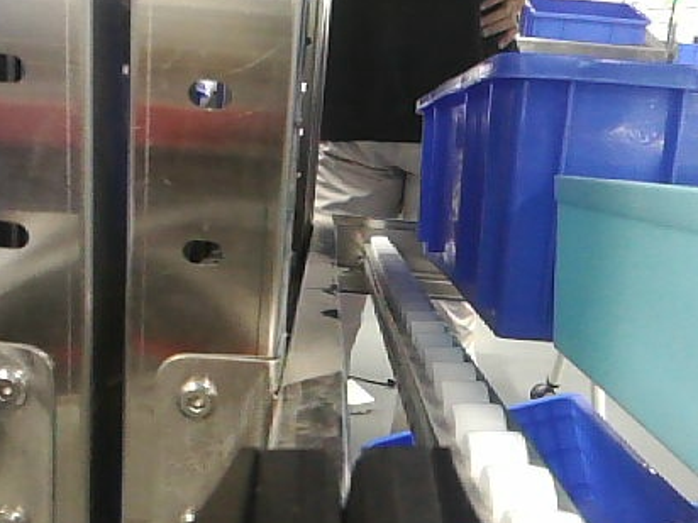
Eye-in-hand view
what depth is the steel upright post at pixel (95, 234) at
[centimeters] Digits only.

25.5

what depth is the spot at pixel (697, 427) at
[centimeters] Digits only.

32.1

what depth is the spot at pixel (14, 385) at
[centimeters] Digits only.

26.9

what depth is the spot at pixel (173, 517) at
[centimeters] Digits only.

30.0

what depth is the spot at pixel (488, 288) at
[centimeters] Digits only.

57.3

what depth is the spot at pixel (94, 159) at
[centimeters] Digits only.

24.9

